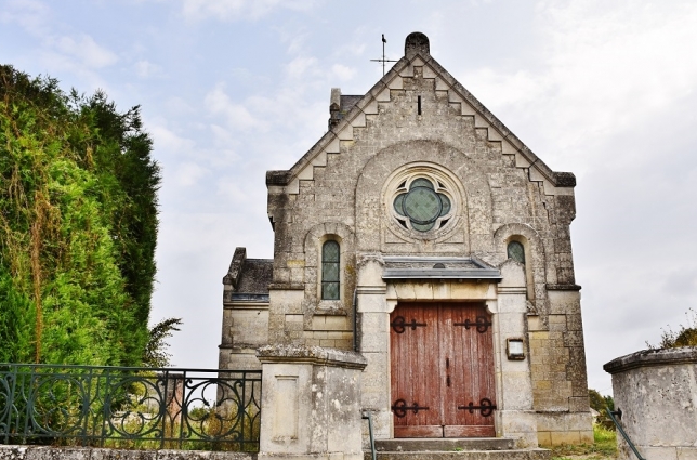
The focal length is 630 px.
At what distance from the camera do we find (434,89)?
14097mm

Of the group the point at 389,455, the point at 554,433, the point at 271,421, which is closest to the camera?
the point at 271,421

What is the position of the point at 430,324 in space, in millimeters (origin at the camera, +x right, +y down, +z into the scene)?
(1552, 1784, 11898)

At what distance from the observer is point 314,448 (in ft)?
20.8

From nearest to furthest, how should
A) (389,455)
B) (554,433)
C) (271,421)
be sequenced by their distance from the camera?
(271,421) → (389,455) → (554,433)

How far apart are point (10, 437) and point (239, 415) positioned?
2508 mm

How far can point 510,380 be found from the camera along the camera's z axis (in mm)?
11194

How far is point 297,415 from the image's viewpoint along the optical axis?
642cm

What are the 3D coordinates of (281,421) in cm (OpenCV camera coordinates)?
(-68, 195, 641)

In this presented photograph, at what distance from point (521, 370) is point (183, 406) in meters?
6.65

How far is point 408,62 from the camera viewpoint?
14064 mm

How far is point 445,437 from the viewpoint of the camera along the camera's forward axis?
11.3 meters

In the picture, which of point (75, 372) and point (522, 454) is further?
point (522, 454)

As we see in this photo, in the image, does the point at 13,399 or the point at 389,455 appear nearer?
the point at 13,399

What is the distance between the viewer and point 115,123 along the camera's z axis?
13.5 metres

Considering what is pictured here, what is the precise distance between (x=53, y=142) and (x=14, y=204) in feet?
3.38

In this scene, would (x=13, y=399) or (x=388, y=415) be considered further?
(x=388, y=415)

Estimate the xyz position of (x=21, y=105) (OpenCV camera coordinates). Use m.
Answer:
(-4.14, -1.57, 7.88)

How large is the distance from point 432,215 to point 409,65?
139 inches

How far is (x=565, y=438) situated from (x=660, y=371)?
6.00 m

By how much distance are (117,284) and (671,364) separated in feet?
23.8

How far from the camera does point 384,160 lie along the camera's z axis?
13.5 m

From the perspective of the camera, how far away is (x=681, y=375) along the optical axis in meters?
6.54
